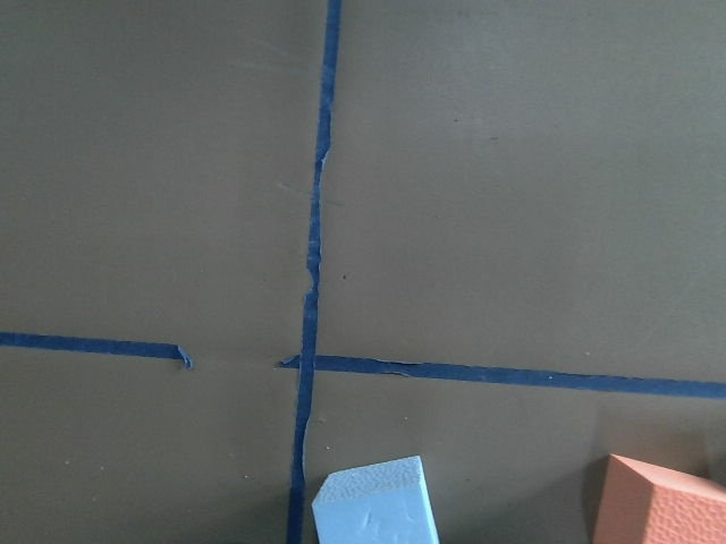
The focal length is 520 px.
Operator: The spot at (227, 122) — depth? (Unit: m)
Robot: 0.367
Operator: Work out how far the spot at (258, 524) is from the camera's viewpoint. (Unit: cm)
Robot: 33.7
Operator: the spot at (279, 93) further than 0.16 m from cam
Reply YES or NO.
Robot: YES
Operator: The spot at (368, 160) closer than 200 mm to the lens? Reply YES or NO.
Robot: NO
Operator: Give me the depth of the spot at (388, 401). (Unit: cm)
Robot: 33.7
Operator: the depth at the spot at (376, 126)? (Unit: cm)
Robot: 35.6
